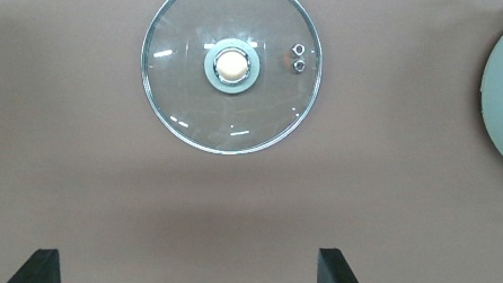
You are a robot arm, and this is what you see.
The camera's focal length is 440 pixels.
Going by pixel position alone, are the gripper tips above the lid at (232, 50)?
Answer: No.
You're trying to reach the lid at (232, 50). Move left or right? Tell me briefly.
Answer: That's right.
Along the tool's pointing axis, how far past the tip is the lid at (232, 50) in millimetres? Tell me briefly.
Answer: About 391 millimetres, forward only.
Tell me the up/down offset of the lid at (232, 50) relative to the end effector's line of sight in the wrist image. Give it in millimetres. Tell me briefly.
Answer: Roughly 83 millimetres up.
